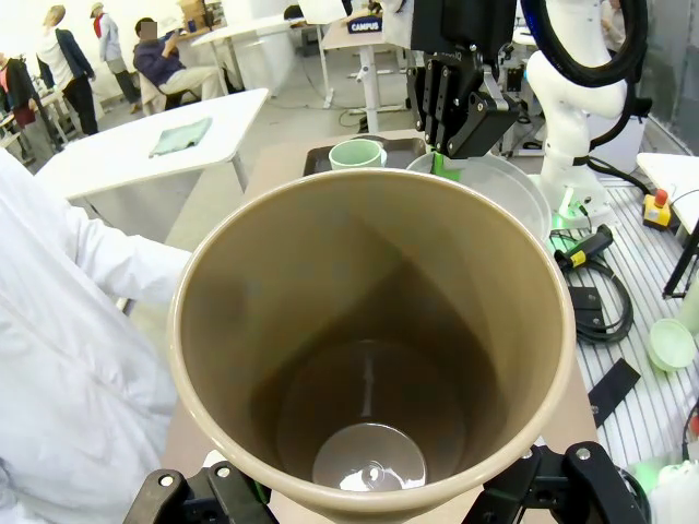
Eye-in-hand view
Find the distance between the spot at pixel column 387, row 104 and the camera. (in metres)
3.38 m or so.
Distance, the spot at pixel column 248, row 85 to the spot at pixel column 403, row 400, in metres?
About 4.79 m apart.
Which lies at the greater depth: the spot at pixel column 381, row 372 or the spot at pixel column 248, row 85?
The farther one is the spot at pixel column 248, row 85.
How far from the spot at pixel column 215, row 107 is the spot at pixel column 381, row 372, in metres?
Around 1.58 m, point to point.
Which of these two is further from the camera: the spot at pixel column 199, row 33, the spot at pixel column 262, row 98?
Probably the spot at pixel column 199, row 33.
